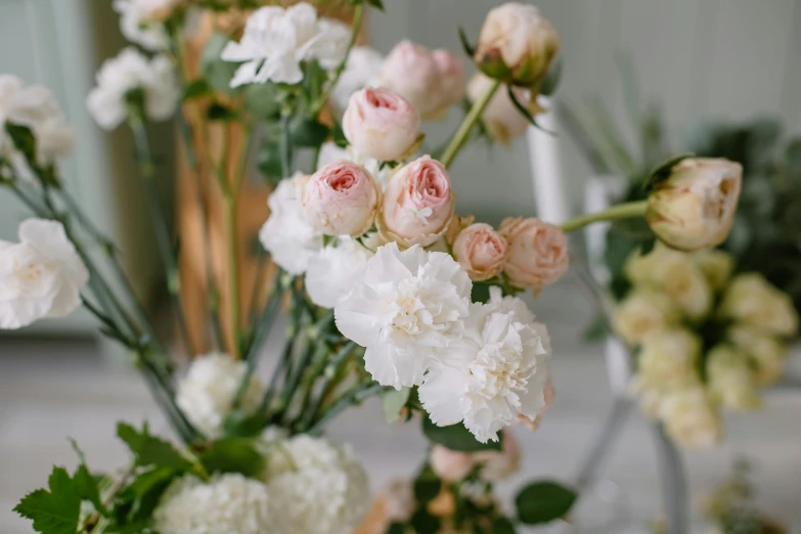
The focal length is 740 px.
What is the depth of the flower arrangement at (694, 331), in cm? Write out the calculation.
Endpoints: (705, 250), (705, 446)
Physical span ≈ 20.0 cm
Span in pixels = 446 - 250 = 196 px
Distance = focal length · physical span / span in pixels = 740 · 20.0 / 196 = 75.5 cm
